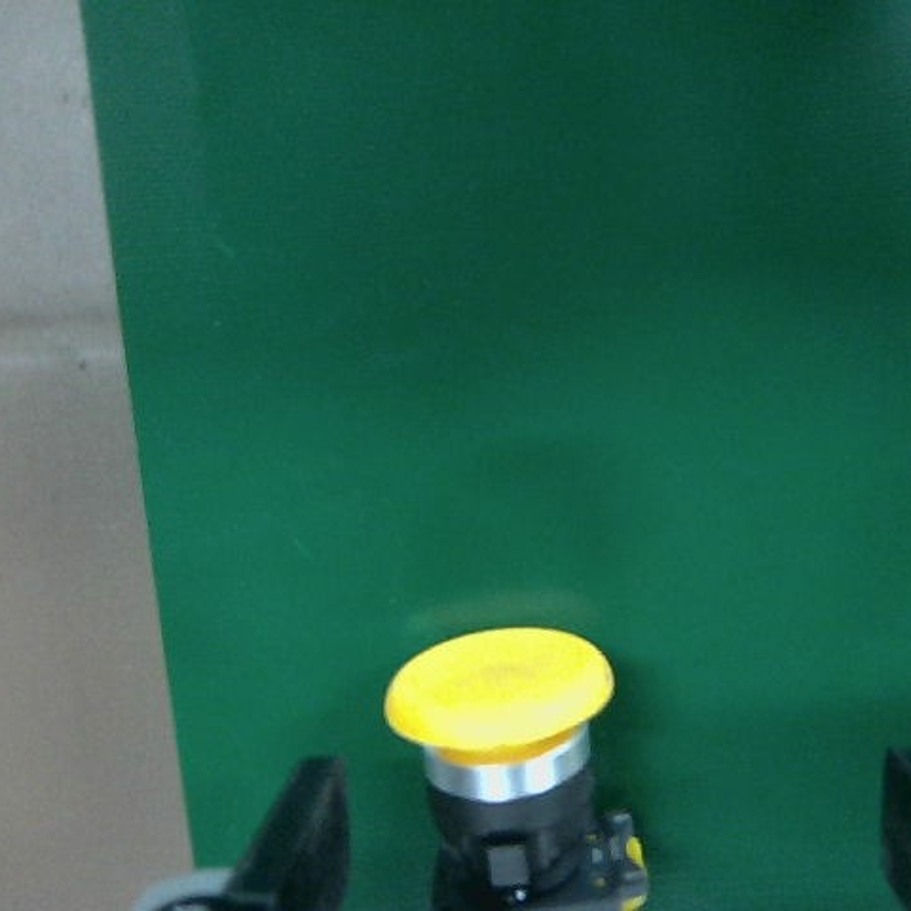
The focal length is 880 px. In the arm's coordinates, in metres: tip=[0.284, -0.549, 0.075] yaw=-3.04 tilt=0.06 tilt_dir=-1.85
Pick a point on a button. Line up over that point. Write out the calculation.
Button: pixel (500, 689)
Where the gripper would land: (609, 771)
Gap right in the image: about -0.020 m
Gap up in the image: about 0.020 m
Image right, in the arm's axes = (cos(yaw), sin(yaw)) = (cos(-3.04), sin(-3.04)) = (-0.995, -0.101)
Image up, in the arm's axes = (-sin(yaw), cos(yaw)) = (0.101, -0.995)
Move = gap right * image right + gap up * image up = -0.020 * (-0.995, -0.101) + 0.020 * (0.101, -0.995) = (0.022, -0.018) m
Goal = tip + move = (0.284, -0.549) + (0.022, -0.018) = (0.306, -0.567) m
Length of the move = sqrt(0.022^2 + (-0.018)^2) = 0.028 m
Lined up already (within 0.02 m)? 0.028 >= 0.02, so no
